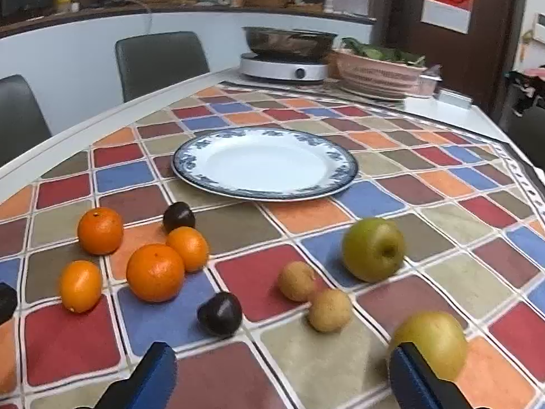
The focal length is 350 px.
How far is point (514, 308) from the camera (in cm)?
24.7
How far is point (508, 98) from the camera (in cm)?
176.3
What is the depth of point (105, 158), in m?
0.405
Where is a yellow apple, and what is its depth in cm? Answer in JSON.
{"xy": [432, 342], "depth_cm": 16.5}
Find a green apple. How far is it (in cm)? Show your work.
Pixel: (373, 248)
Edge pixels: (373, 217), (373, 283)
Size in pixels = 283 - 217 = 66 px
Actual size ≈ 4.7 cm
Distance = focal length * actual size / size in pixels = 350 * 4.7 / 66 = 24.9 cm
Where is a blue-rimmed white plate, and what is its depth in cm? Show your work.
Pixel: (267, 164)
Edge pixels: (171, 161), (358, 167)
Size in pixels = sqrt((358 - 171)^2 + (167 - 161)^2) = 187 px
Actual size ≈ 21.6 cm
Distance = focal length * actual size / size in pixels = 350 * 21.6 / 187 = 40.4 cm
